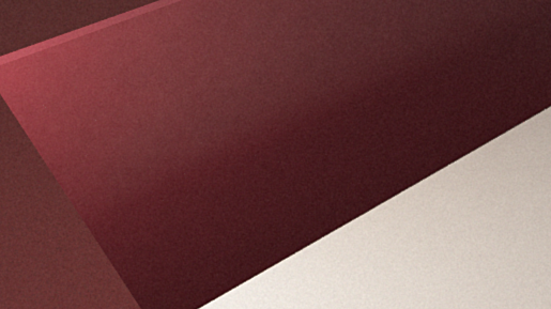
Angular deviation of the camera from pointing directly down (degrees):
41
